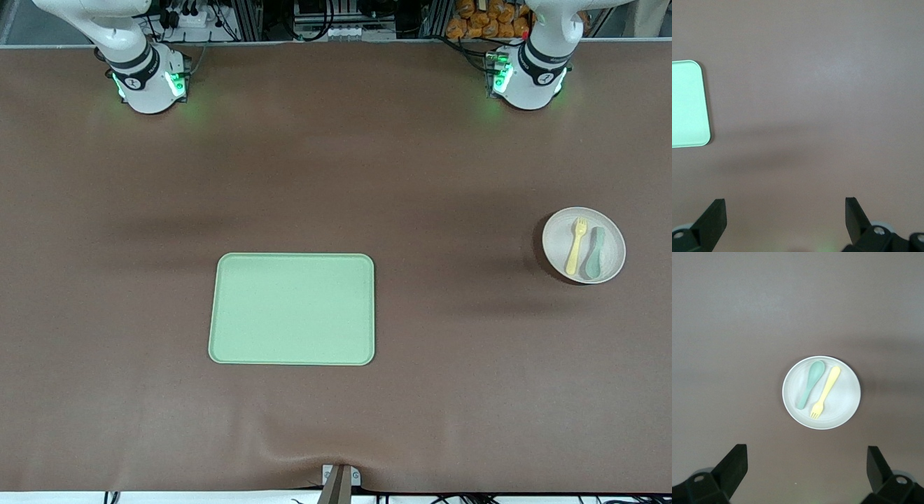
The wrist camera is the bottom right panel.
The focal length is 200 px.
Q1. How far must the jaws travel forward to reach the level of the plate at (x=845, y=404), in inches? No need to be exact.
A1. approx. 15 inches

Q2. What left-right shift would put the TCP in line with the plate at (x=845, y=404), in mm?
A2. 76 millimeters right

